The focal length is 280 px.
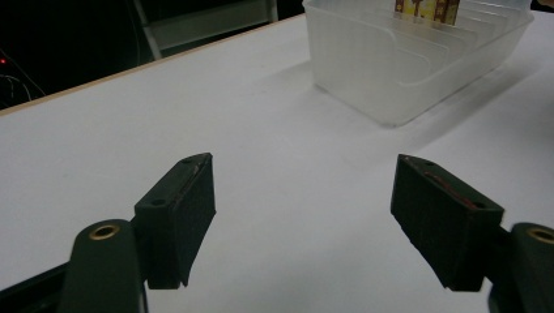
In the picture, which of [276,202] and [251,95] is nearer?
[276,202]

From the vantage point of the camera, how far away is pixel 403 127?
10.83 inches

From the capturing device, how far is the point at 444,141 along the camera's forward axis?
255 mm

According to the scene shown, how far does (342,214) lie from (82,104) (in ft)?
1.16

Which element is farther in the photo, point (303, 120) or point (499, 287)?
point (303, 120)

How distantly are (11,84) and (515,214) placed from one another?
2.00 m

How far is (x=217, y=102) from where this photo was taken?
336 millimetres

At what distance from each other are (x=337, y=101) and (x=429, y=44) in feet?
0.41

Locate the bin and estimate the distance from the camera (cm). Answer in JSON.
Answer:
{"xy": [393, 72], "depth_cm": 22.7}

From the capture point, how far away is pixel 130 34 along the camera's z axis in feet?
5.12

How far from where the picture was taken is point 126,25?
60.11 inches

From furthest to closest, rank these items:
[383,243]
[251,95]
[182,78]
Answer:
[182,78] → [251,95] → [383,243]

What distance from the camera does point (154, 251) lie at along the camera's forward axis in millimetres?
71

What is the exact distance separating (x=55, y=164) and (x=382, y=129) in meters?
0.32

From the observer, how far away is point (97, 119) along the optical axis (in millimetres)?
335

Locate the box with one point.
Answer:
[426, 9]

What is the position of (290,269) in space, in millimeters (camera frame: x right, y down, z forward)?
(9, 73, 183)

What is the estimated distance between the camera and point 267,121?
300 mm

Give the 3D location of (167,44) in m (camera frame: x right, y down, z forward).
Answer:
(-0.627, -0.643, 1.619)
